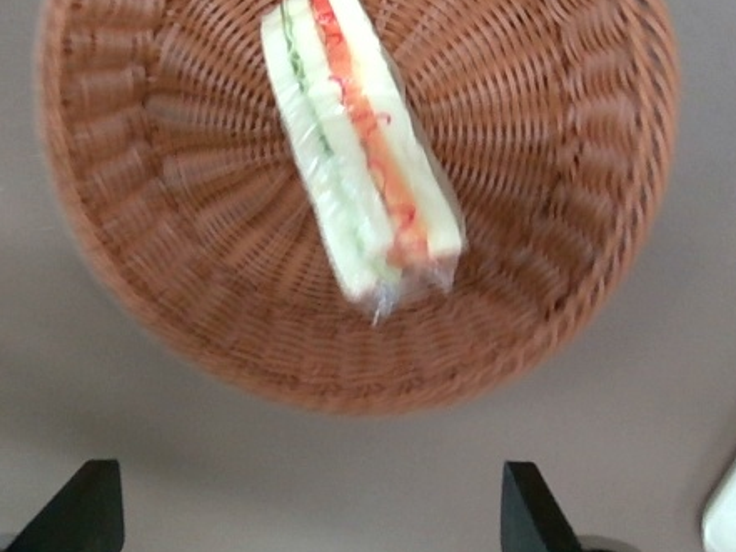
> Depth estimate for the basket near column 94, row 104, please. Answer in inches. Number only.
12.6
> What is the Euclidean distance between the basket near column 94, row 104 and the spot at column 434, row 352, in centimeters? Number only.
21.8
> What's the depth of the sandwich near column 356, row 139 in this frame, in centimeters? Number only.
25.6
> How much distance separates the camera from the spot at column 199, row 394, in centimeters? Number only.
42.0
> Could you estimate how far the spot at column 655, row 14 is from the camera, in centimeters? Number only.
26.1
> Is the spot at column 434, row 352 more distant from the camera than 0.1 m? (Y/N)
Y
